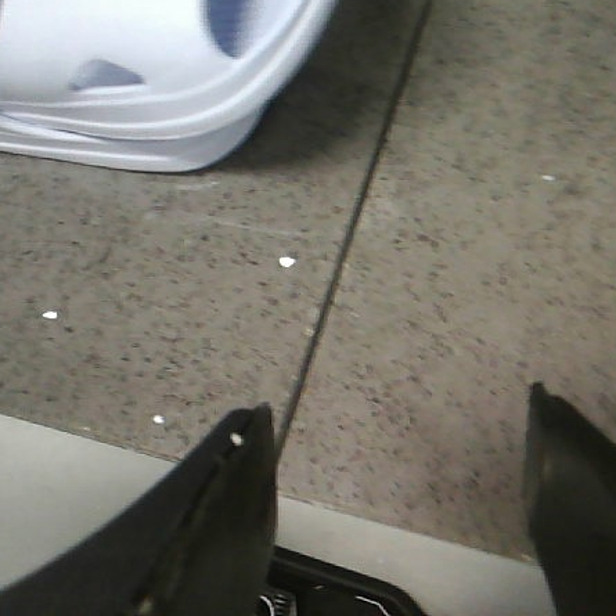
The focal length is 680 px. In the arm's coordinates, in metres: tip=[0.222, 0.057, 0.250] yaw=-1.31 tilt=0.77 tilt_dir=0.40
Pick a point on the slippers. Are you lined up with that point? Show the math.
Slippers: pixel (126, 49)
Going straight down, the gripper lands at: (452, 509)
Offset right in the image ≈ -0.101 m
Offset up in the image ≈ 0.149 m
Image right, in the arm's axes = (cos(yaw), sin(yaw)) = (cos(-1.31), sin(-1.31)) = (0.258, -0.966)
Image up, in the arm's axes = (-sin(yaw), cos(yaw)) = (0.966, 0.258)
Move = offset right × image right + offset up × image up = -0.101 × (0.258, -0.966) + 0.149 × (0.966, 0.258) = (0.118, 0.136) m
Target = tip + move = (0.222, 0.057) + (0.118, 0.136) = (0.340, 0.193) m
Length of the move = √(0.118² + 0.136²) = 0.180 m
Lined up (within 0.02 m)? 0.180 ≥ 0.02, so no
